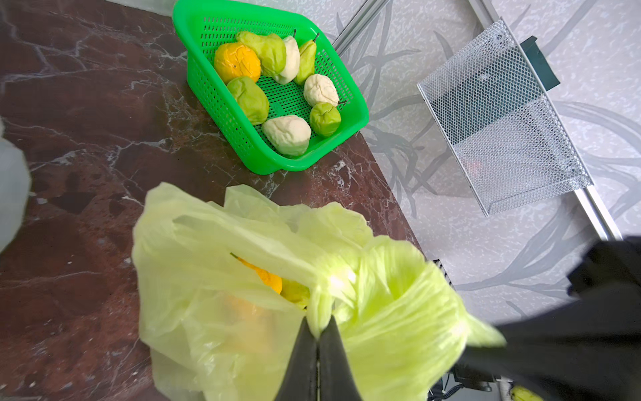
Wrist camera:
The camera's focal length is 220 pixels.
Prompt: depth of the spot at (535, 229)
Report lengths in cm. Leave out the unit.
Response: 57.1

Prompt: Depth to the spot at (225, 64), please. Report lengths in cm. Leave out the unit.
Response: 36.3

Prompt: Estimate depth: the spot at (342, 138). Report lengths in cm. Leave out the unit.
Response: 42.5

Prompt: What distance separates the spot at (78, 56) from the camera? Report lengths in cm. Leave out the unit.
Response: 27.7

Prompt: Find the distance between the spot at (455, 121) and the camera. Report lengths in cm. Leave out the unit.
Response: 52.4

